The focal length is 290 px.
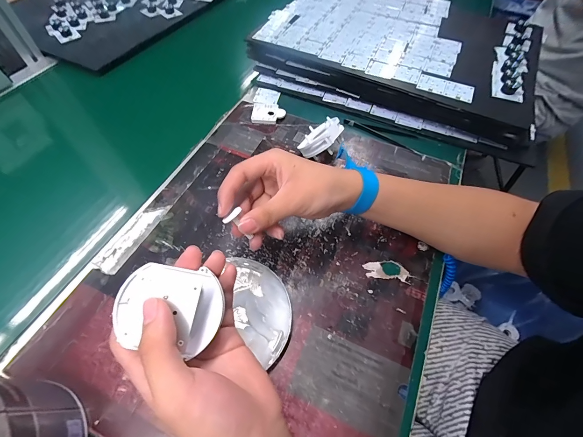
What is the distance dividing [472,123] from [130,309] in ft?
1.660

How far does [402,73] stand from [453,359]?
46.6 cm

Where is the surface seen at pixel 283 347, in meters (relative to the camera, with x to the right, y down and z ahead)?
(-0.008, 0.130, 0.289)

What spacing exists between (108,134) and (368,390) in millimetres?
872

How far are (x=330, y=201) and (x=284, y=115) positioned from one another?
25.9 centimetres

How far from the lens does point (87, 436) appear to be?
25.3 centimetres

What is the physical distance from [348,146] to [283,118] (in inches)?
4.81

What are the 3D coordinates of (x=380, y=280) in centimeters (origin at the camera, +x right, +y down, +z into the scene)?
(10.5, 7.3, 33.9)

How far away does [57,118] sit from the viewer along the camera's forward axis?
716 mm

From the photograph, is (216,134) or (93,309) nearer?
(93,309)

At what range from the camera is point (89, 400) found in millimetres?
268

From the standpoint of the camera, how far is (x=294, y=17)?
56.6cm

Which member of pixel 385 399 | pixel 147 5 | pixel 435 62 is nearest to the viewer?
pixel 385 399

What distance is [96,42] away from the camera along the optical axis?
0.606 m

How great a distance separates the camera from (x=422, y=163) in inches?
17.29

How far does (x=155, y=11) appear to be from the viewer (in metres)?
0.677

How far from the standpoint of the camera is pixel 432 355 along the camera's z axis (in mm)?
467

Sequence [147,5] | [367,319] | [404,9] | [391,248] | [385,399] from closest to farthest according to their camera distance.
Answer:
[385,399] < [367,319] < [391,248] < [404,9] < [147,5]

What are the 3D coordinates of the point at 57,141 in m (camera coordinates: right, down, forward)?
(-0.623, -0.205, 0.763)

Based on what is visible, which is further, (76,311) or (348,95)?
(348,95)

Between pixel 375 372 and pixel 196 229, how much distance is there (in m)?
0.263

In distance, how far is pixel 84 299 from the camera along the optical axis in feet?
1.060

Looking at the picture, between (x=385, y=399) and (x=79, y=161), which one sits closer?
(x=385, y=399)
